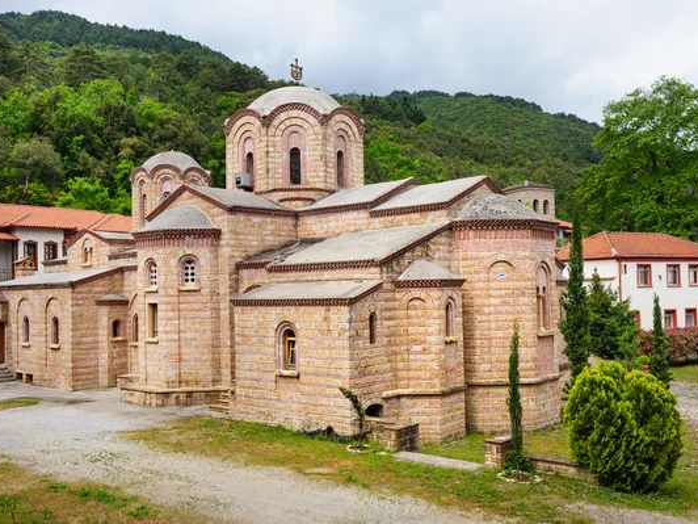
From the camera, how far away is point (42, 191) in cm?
4540

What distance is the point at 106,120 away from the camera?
55.1 meters

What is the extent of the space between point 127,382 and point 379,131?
61207 mm

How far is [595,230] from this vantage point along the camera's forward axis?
4809 cm

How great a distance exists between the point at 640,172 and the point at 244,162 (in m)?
28.3

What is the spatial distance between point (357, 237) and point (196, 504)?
35.0ft

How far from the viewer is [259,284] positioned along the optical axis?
65.3ft

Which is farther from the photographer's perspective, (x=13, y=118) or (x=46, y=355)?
(x=13, y=118)

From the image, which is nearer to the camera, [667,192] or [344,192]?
[344,192]

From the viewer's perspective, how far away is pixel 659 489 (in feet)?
39.0

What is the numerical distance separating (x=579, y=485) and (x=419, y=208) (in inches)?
363

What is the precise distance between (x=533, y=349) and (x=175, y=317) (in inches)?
423

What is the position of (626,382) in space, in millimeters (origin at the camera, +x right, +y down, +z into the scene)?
(5174, 2252, 12158)

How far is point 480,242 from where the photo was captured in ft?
58.5

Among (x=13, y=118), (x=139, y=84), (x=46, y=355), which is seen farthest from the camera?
(x=139, y=84)

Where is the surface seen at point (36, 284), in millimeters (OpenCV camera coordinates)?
(-12071, 860, 24531)

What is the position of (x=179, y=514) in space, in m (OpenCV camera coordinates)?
(-2.73, 4.05, 10.29)

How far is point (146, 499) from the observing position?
11.0m

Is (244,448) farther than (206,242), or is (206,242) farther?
(206,242)

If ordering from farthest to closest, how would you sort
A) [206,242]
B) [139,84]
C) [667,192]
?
1. [139,84]
2. [667,192]
3. [206,242]

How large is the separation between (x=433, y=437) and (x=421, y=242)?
5.08 metres

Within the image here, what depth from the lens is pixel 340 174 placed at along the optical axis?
24.6 metres

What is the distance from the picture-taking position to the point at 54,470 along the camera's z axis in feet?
41.5
